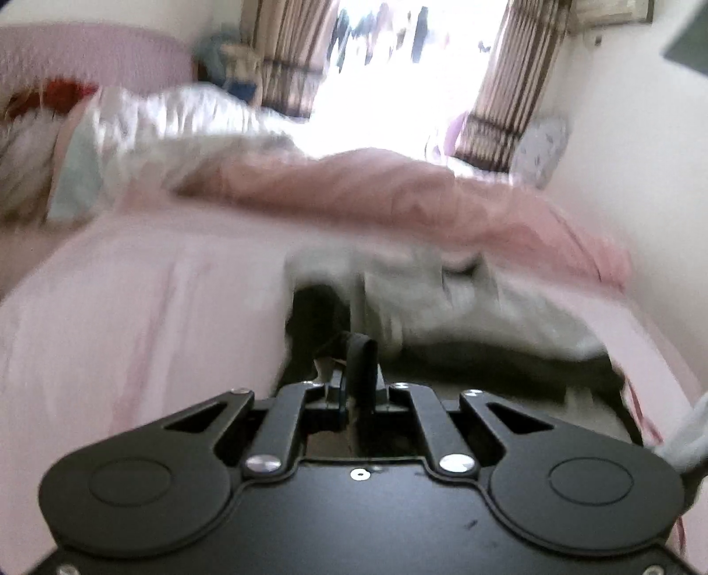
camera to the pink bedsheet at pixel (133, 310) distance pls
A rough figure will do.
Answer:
35 cm
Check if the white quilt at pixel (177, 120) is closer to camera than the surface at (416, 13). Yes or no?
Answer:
yes
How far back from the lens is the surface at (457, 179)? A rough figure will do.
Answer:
89 cm
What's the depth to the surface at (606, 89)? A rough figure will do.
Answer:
150 cm
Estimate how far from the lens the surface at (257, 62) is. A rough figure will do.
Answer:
193 cm
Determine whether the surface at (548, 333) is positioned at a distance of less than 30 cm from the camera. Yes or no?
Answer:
no
